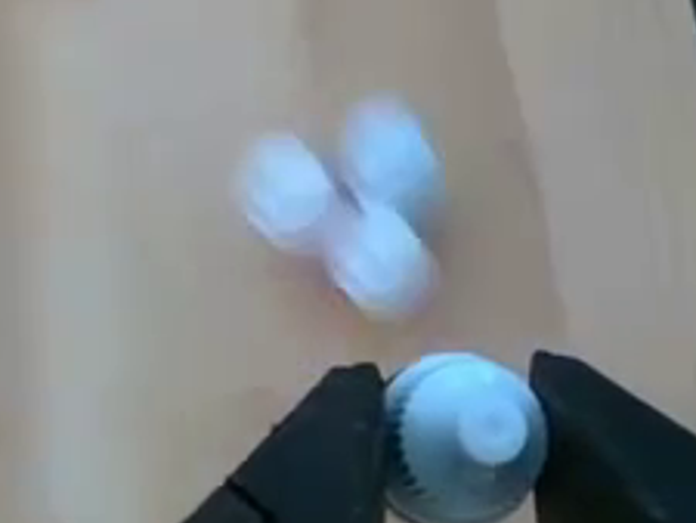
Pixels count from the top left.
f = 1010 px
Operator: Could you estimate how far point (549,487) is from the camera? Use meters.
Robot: 0.095
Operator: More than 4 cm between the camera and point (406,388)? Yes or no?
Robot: Yes.
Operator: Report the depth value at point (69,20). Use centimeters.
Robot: 23.3
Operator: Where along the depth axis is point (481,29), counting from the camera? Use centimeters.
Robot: 22.6
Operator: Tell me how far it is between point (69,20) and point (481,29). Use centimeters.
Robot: 9.6
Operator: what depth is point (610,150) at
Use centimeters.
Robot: 21.7
